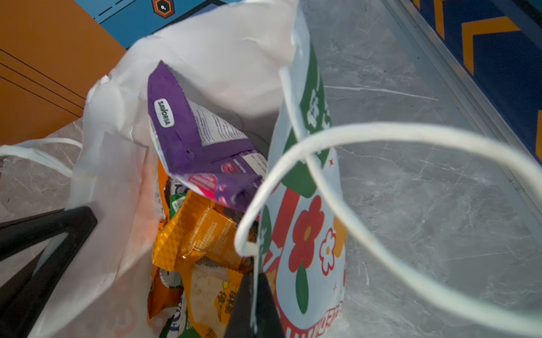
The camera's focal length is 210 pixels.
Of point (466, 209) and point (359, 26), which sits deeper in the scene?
point (359, 26)
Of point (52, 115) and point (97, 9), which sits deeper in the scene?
point (52, 115)
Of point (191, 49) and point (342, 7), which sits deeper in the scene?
point (342, 7)
